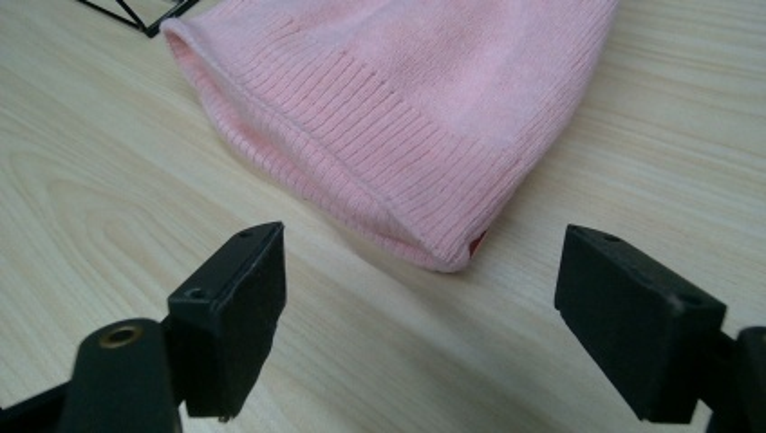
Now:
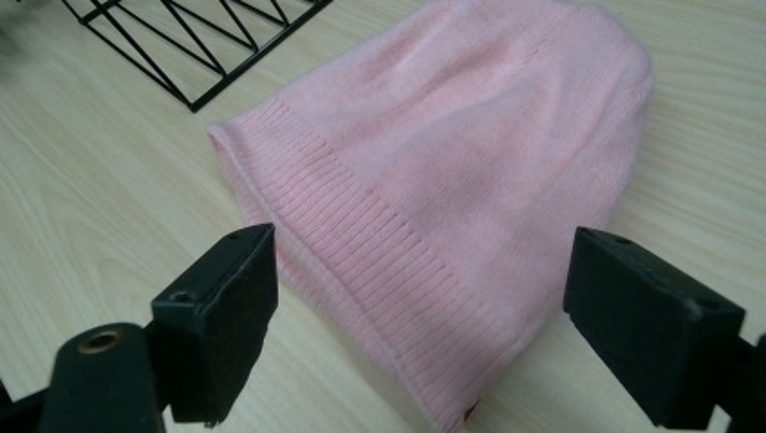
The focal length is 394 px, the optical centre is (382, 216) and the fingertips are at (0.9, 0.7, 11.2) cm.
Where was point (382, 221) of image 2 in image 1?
[359, 81]
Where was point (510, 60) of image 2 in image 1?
out of view
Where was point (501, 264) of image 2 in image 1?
[491, 105]
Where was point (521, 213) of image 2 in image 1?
[506, 60]
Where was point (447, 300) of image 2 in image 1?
[437, 149]
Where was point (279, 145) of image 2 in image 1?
[242, 29]
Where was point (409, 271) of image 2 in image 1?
[393, 129]
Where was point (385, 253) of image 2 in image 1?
[365, 114]
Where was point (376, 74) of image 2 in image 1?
out of view
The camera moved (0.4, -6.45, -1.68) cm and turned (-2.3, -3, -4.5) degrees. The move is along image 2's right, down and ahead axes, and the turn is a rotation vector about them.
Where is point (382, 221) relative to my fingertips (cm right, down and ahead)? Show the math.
Same point in image 1: (359, 81)
Lens distortion: small
Without the rotation = (359, 81) rotated by (2.3, 3, 4.5) degrees = (391, 63)
Disparity in y = 63 - 221 = -158 px
Pixels from centre = 63 - 216 = -153 px
Depth = (focal length · move down - pixels from centre · move ahead) / disparity = (394 · (-6.45) - (-153) · (-1.68)) / (-158) = (-2541.3 - 257.04) / (-158) = -2798.34 / (-158) = 17.7 cm
Right of the camera = (x - centre x) · depth / focal length = (382 - 382) · 17.7 / 394 = 0.0 cm
Down from the camera = (y - centre y) · depth / focal length = (221 - 216) · 17.7 / 394 = 0.2 cm
Offset = (right, down, depth) - fingertips = (0.0, 0.2, 17.7) - (0.9, 0.7, 11.2) = (-0.9, -0.5, 6.5) cm
If I closed now, would that point be between the fingertips? no
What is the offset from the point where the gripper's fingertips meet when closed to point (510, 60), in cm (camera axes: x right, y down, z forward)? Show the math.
Same point in image 1: out of view, so can't triangulate
Estimated depth ≈ 21.4 cm
Right of the camera = (x - centre x) · depth / focal length = (510 - 382) · 21.4 / 394 = 7.0 cm
Down from the camera = (y - centre y) · depth / focal length = (60 - 216) · 21.4 / 394 = -8.5 cm
Offset = (right, down, depth) - fingertips = (7.0, -8.5, 21.4) - (0.9, 0.7, 11.2) = (6.1, -9.2, 10.2) cm
If I closed now, would that point be between the fingertips? no
